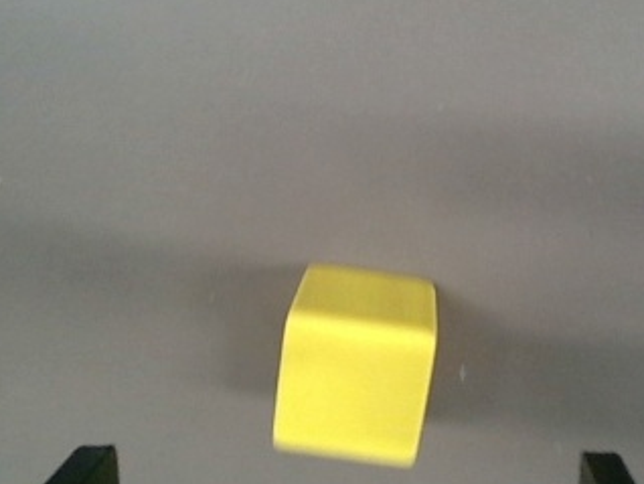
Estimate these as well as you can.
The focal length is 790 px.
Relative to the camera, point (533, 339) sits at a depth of 0.30 metres.
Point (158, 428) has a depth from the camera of 0.33 metres.
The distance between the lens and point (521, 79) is 0.27 metres.
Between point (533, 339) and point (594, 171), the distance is 0.07 metres.
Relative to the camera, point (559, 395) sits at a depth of 0.31 metres.
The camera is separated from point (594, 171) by 0.28 metres.
